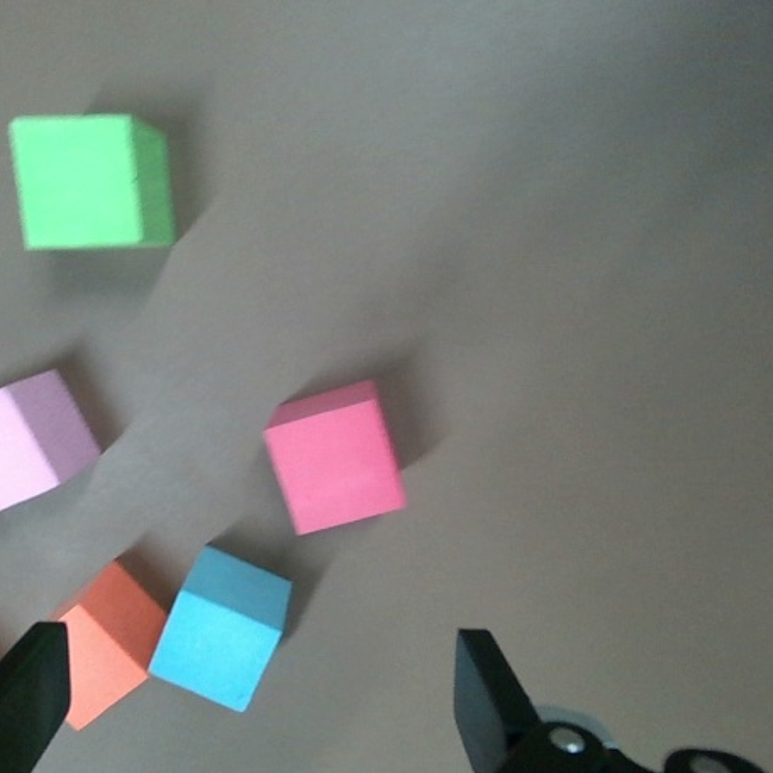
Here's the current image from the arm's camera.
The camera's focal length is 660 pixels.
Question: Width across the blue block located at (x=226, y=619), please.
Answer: roughly 61 mm

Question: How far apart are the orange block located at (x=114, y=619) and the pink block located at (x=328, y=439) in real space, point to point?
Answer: roughly 176 mm

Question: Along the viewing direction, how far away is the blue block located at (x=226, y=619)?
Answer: roughly 364 mm

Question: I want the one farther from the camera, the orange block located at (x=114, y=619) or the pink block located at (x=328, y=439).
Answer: the orange block

